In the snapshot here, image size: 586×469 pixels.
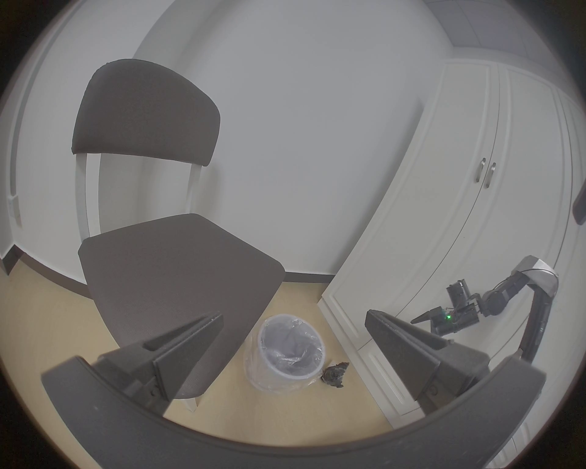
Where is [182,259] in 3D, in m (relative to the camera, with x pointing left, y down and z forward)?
(0.223, 0.047, 0.279)

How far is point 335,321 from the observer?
832 millimetres

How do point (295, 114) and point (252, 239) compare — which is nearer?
point (295, 114)

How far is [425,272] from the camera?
1.645 ft

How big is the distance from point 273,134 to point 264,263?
1.739 feet

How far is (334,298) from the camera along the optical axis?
0.87 meters

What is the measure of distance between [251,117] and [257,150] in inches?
5.43

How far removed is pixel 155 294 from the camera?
0.615 ft

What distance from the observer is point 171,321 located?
16.8 cm

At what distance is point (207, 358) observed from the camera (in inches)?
6.02

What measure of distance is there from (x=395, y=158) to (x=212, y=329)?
1.22 m

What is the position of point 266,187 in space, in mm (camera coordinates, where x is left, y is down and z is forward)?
(120, -225, 702)

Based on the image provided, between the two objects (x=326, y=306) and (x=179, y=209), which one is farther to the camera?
(x=326, y=306)

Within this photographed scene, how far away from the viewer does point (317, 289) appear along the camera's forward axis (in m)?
1.15

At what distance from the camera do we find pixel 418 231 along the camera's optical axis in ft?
1.82

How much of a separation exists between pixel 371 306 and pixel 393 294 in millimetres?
127

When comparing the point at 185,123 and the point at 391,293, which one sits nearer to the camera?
the point at 185,123

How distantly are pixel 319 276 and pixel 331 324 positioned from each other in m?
0.39

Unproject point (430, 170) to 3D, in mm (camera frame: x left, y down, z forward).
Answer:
(-604, -287, 524)

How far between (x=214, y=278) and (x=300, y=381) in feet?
1.22

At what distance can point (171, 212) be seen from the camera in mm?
582

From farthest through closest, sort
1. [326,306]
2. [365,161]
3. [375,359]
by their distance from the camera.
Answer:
[326,306] → [365,161] → [375,359]

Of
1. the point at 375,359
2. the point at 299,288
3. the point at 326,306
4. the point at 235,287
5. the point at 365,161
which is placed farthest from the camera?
the point at 299,288
